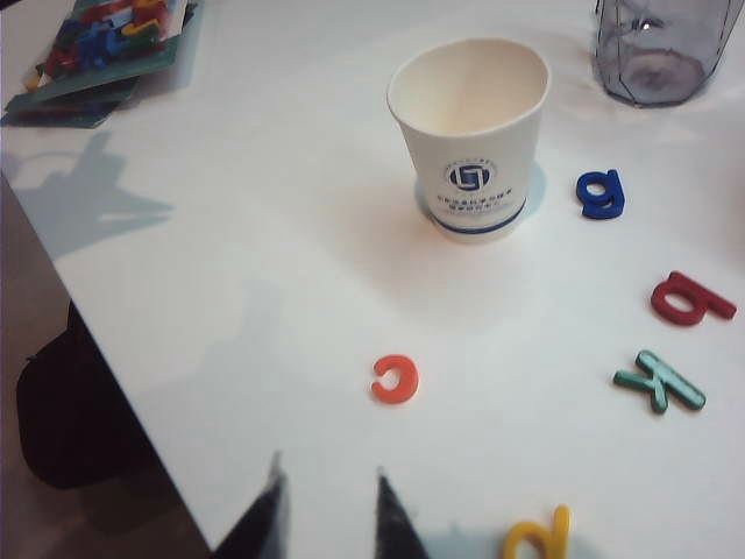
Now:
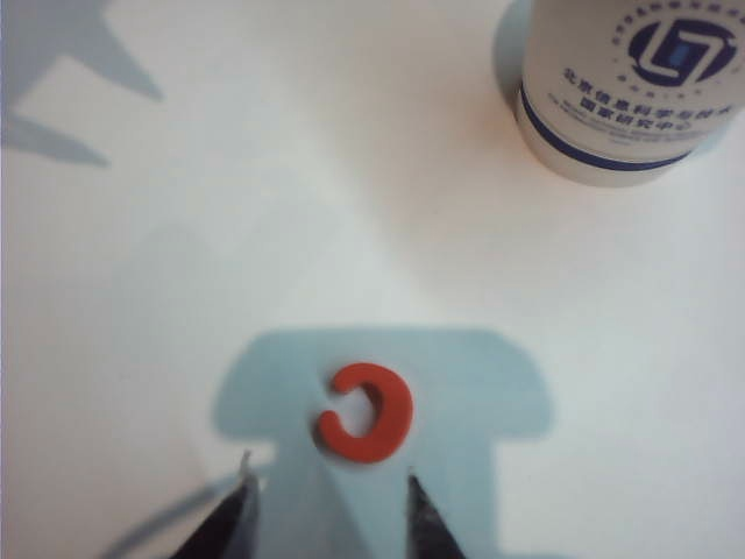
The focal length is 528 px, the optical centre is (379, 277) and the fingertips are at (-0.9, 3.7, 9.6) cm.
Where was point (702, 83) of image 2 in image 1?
[486, 184]
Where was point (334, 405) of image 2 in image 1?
[377, 379]
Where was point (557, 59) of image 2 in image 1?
[432, 192]
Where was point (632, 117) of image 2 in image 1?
[472, 206]
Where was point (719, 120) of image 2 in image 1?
[512, 195]
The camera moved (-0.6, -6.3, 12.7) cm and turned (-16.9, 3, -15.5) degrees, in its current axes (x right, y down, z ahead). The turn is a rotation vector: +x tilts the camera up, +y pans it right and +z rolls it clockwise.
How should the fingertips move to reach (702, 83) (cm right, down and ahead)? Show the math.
In image 1: (486, 184)
Lens distortion: small
With the camera's turn undone = (486, 184) rotated by (16.9, -3, 15.5) degrees = (511, 46)
Disparity in x = 511 - 702 = -191 px
Pixels from centre = 511 - 379 = 132 px
Depth = (focal length * move right - pixels from centre * move ahead) / disparity = (528 * (-0.6) - 132 * 12.7) / (-191) = (-316.8 - 1676.4) / (-191) = -1993.2 / (-191) = 10.4 cm
Right of the camera = (x - centre x) * depth / focal length = (702 - 379) * 10.4 / 528 = 6.4 cm
Down from the camera = (y - centre y) * depth / focal length = (83 - 277) * 10.4 / 528 = -3.8 cm
From the fingertips = (right, down, depth) - fingertips = (6.4, -3.8, 10.4) - (-0.9, 3.7, 9.6) = (7.3, -7.5, 0.8) cm
Is that point where the fingertips would close? no
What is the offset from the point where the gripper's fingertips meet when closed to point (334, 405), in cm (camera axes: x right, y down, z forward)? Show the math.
In image 1: (377, 379)
Lens distortion: small
With the camera's turn undone = (377, 379) rotated by (16.9, -3, 15.5) degrees = (344, 216)
Disparity in y = 216 - 405 = -189 px
Pixels from centre = 216 - 277 = -61 px
Depth = (focal length * move down - pixels from centre * move ahead) / disparity = (528 * (-6.3) - (-61) * 12.7) / (-189) = (-3326.4 - (-774.7)) / (-189) = -2551.7 / (-189) = 13.5 cm
Right of the camera = (x - centre x) * depth / focal length = (334 - 379) * 13.5 / 528 = -1.2 cm
Down from the camera = (y - centre y) * depth / focal length = (405 - 277) * 13.5 / 528 = 3.3 cm
From the fingertips = (right, down, depth) - fingertips = (-1.2, 3.3, 13.5) - (-0.9, 3.7, 9.6) = (-0.3, -0.4, 3.9) cm
Is that point where the fingertips would close? no
